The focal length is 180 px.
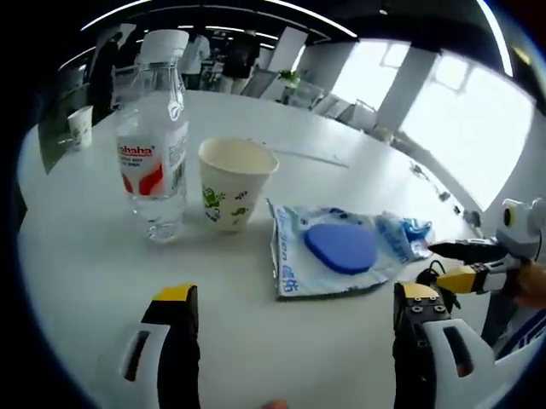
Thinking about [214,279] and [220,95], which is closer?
[214,279]

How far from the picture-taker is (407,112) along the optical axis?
2023 mm

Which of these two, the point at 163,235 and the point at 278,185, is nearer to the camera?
the point at 163,235

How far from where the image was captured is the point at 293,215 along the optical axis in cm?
21.4

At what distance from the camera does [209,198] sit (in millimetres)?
152

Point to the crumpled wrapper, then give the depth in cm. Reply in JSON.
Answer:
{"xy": [406, 243], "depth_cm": 23.9}

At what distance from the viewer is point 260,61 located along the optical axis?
3.812 metres

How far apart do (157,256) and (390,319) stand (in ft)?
0.860

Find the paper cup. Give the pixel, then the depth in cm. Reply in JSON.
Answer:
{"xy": [232, 182], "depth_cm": 13.5}

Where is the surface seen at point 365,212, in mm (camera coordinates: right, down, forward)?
(138, 4, 312)

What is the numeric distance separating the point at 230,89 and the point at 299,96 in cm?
121.1

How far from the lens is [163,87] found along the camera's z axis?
0.229 feet

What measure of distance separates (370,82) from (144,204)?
3.912m

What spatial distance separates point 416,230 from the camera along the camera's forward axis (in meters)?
0.282

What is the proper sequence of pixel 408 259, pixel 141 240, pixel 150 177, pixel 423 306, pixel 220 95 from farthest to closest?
1. pixel 220 95
2. pixel 408 259
3. pixel 141 240
4. pixel 150 177
5. pixel 423 306

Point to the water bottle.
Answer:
(156, 152)

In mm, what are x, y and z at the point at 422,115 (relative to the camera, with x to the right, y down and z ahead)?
(1898, -1358, 1802)

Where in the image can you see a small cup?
(81,126)

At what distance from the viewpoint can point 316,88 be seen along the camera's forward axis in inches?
101.83

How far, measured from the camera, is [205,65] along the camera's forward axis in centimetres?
206.8

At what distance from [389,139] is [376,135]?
0.599 ft

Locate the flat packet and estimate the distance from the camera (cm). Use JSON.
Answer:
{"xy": [294, 268], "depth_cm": 17.3}
